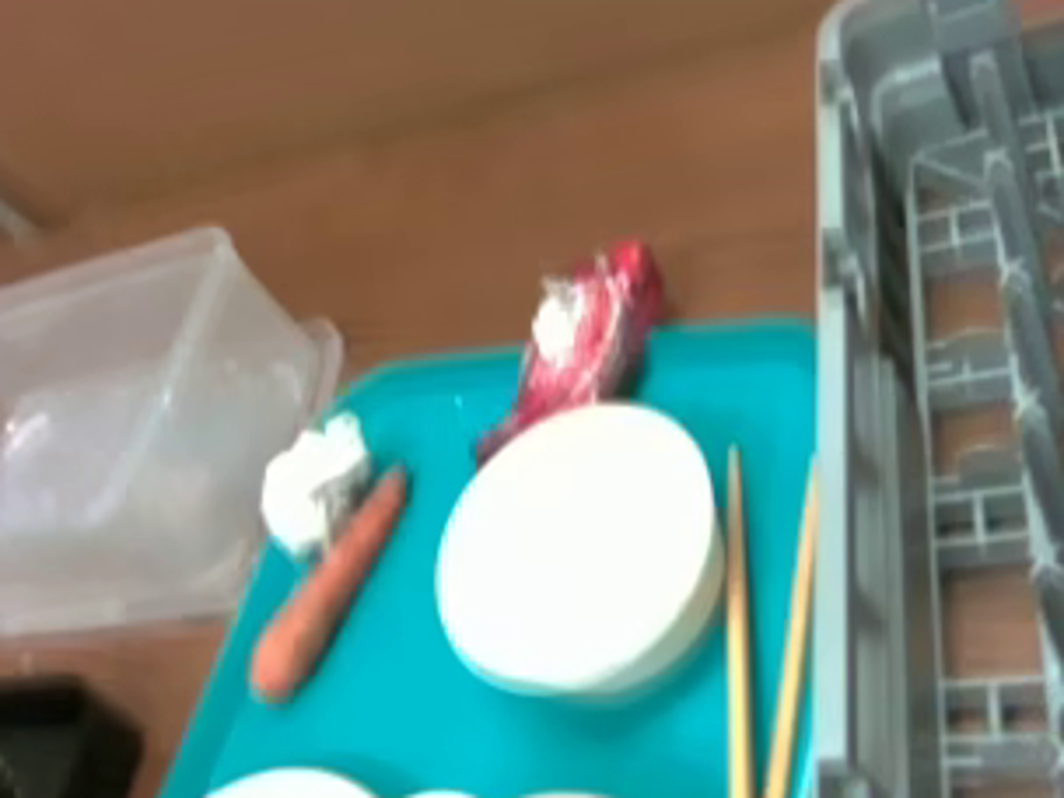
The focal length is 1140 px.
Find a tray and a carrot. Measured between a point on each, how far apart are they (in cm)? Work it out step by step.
Tray: at (400, 722), depth ~ 48.8 cm
Carrot: at (288, 649), depth ~ 51.7 cm
Gap in the image plane ~ 6.1 cm
Depth gap = 51.7 - 48.8 = 2.9 cm
Distance = sqrt(gap in the image plane**2 + depth gap**2) = sqrt(6.1**2 + 2.9**2) = 6.8 cm
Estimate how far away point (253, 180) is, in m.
0.86
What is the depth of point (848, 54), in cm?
46.3
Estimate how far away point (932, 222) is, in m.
0.48
